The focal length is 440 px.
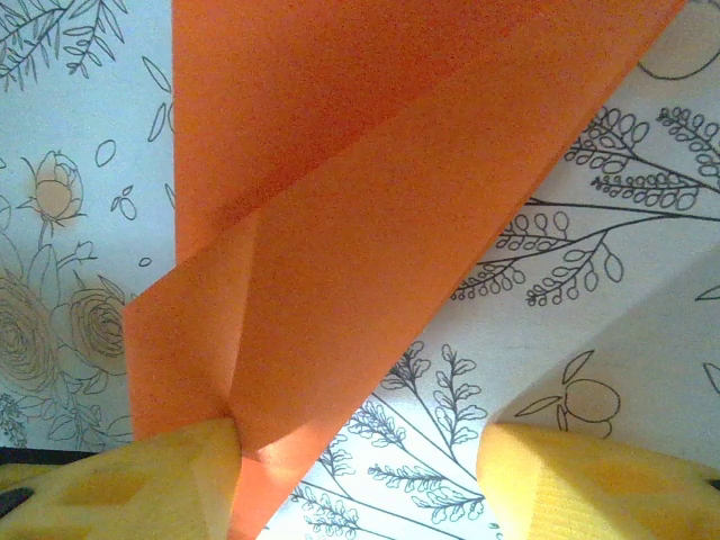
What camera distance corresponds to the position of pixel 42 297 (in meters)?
0.13

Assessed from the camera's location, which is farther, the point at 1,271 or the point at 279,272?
the point at 1,271

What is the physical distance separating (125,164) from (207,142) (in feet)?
0.09

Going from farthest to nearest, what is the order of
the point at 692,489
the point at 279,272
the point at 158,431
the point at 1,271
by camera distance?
the point at 1,271 → the point at 158,431 → the point at 279,272 → the point at 692,489

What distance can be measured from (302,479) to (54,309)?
8.6 centimetres

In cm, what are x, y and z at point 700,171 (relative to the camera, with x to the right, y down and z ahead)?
(5.1, -1.5, 6.6)

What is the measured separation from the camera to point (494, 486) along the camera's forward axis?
0.09m

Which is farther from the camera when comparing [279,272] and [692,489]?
[279,272]

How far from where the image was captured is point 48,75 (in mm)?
104

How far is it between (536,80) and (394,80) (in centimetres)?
2.3

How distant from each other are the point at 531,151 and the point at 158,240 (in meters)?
0.09

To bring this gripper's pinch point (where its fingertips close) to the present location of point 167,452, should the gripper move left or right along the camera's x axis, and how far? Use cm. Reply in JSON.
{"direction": "left", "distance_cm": 3.5}

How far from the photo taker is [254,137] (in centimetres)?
8.7

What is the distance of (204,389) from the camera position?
9.4 centimetres

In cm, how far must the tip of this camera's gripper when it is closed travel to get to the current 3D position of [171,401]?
4.5

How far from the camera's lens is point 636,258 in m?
0.07

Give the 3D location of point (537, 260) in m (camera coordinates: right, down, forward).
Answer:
(0.031, -0.002, 0.077)

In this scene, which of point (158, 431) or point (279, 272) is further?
point (158, 431)

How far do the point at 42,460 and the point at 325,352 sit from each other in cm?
9.7

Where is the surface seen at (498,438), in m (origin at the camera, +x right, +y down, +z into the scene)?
(0.027, 0.034, 0.088)

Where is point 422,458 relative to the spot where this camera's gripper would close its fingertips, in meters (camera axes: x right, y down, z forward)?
(0.012, 0.006, 0.003)

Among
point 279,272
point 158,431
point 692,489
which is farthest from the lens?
point 158,431

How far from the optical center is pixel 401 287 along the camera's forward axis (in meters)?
0.08

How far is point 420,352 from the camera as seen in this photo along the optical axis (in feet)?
0.29

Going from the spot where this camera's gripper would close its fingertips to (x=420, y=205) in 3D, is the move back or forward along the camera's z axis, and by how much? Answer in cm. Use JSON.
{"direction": "back", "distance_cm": 1.9}

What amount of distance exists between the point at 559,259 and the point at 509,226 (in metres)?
0.01

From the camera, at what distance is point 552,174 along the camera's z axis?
73mm
